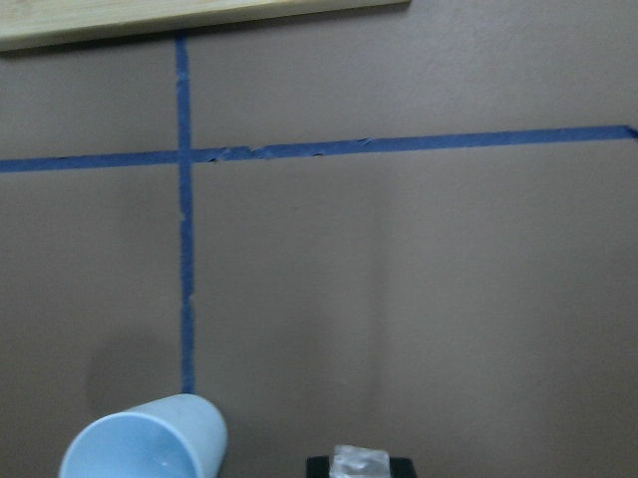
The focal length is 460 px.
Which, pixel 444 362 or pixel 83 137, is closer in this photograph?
pixel 444 362

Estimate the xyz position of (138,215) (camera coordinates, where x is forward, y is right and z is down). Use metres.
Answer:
(0.339, -0.134, -0.016)

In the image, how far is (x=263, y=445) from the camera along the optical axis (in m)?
0.32

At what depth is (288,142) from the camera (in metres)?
0.33

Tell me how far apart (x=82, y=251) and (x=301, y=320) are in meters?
0.17

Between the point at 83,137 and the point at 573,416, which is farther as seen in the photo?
the point at 83,137

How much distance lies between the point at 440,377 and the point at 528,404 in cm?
6.0

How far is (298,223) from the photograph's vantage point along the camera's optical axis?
32.9cm

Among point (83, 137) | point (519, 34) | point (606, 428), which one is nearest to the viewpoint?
point (606, 428)

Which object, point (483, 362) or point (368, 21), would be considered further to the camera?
point (368, 21)

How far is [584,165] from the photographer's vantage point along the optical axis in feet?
1.03

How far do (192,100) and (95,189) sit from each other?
9.9 centimetres

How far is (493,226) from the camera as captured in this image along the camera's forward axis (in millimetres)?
317

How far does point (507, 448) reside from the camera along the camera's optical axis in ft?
1.00

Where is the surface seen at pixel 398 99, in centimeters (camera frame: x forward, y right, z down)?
(33.0, 5.6, -9.9)

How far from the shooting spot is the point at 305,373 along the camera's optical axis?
320 millimetres

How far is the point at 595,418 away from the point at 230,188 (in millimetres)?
293

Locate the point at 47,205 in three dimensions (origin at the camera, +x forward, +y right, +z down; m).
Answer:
(0.345, -0.205, -0.024)

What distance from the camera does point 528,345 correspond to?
1.015 feet

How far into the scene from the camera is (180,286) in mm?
332

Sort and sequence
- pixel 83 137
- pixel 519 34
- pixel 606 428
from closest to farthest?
pixel 606 428
pixel 519 34
pixel 83 137

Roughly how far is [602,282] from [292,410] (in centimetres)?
22.7

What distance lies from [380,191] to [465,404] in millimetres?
156
